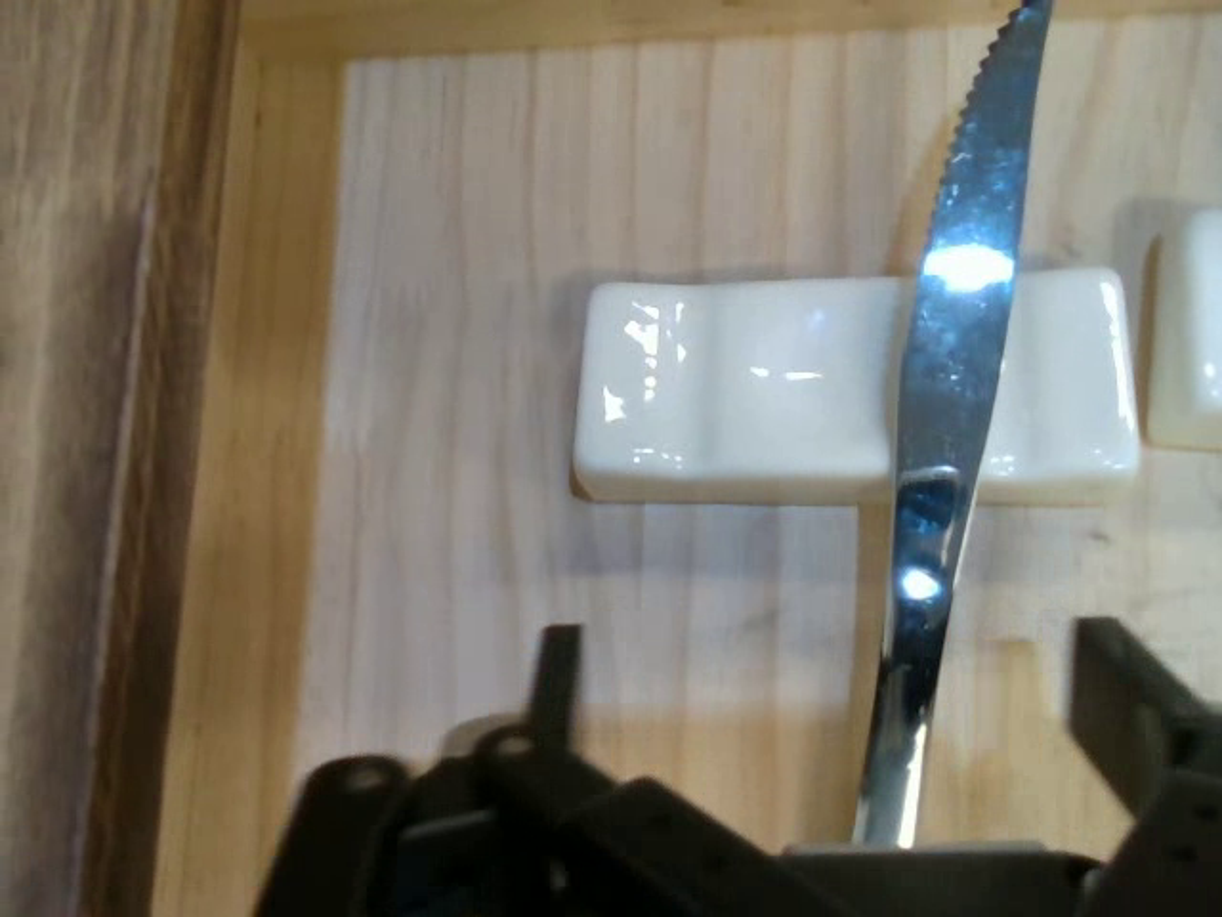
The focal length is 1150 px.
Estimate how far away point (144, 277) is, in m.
0.150
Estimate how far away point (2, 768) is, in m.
0.140
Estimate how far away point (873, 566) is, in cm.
23.4
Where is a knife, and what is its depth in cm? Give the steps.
Location: (949, 363)
Endpoints: (898, 412), (988, 427)
Apparent span = sqrt((988 - 898)^2 + (427 - 412)^2) = 91 px
Physical span ≈ 1.6 cm
Depth = focal length * physical span / apparent span = 1150 * 1.6 / 91 = 20.2 cm
